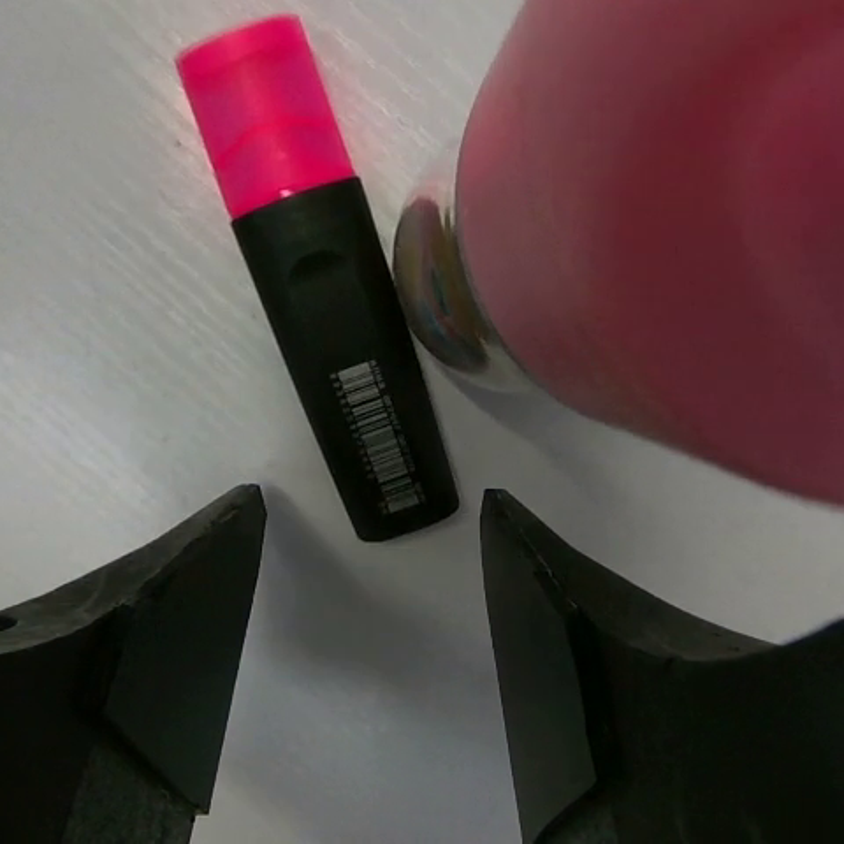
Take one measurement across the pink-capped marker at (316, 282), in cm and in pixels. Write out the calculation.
True span ≈ 2.6 cm
Opposite edges: (262, 302), (384, 258)
Span in the image = sqrt((384 - 262)^2 + (302 - 258)^2) = 130 px
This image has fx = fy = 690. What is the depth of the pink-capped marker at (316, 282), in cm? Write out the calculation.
Depth = focal length * true span / span in the image = 690 * 2.6 / 130 = 13.8 cm
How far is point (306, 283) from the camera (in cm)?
13.5
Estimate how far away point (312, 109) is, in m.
0.13
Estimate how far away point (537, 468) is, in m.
0.16
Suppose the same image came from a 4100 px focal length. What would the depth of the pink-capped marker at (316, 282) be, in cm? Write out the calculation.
Depth = focal length * true span / span in the image = 4100 * 2.6 / 130 = 82.0 cm
